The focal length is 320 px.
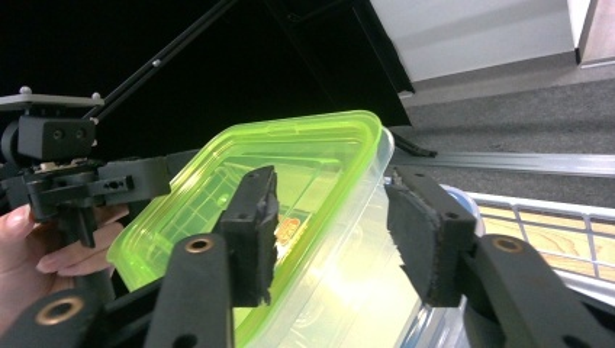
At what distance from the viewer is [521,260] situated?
66 millimetres

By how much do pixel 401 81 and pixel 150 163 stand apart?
1.780m

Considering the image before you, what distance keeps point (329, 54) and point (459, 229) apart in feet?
4.427

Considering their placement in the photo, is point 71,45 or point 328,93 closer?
point 71,45

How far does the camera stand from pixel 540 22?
1.224 meters

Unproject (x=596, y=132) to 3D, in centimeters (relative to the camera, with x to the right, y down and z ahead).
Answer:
(100.7, -14.2, 108.8)

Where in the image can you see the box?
(290, 218)

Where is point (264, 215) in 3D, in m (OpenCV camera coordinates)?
(-0.011, 0.011, 0.084)

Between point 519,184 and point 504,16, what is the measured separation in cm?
69.1

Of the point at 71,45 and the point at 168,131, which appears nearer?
the point at 71,45

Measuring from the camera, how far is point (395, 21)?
4.923ft

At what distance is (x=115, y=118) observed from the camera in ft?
3.327

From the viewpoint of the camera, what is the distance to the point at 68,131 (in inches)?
9.36

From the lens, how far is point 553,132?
1185mm

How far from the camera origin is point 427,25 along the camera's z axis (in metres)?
1.441

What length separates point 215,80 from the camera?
1.175 metres

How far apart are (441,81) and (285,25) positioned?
3.004ft

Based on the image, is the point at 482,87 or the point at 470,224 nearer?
the point at 470,224
